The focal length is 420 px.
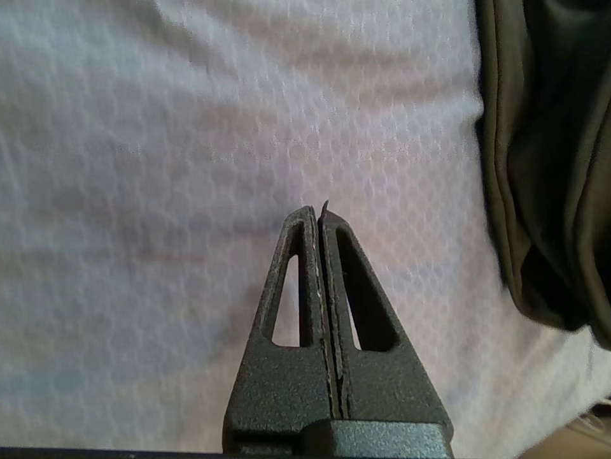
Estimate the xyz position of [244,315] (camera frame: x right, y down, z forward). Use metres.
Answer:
(-0.020, 0.028, 0.134)

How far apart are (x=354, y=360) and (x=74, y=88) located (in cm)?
9.1

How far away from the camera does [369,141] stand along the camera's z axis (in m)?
0.16

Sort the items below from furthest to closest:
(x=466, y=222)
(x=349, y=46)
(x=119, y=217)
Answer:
(x=466, y=222)
(x=349, y=46)
(x=119, y=217)

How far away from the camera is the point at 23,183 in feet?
0.31

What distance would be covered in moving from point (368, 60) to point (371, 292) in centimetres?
9.6

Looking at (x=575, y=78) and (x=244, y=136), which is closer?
(x=244, y=136)

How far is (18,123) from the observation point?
3.63 inches

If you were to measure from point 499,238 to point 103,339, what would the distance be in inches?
7.46

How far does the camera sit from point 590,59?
0.21 meters

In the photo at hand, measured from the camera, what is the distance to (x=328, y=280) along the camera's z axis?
0.10 meters

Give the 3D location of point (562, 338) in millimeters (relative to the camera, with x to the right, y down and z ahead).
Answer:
(173, 73, 287)

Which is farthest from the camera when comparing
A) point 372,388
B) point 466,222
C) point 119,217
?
point 466,222

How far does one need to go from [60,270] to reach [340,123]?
0.10 m

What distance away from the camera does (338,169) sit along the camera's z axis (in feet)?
0.50

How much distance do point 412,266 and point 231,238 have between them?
9.1 centimetres

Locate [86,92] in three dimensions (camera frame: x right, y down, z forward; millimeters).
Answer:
(-54, -34, 99)

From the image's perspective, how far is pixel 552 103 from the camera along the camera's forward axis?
22.3 cm

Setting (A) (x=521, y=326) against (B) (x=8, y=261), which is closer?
(B) (x=8, y=261)

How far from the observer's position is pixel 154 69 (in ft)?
0.35

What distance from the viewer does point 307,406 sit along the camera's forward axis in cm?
7.2

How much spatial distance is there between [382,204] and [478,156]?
72 millimetres
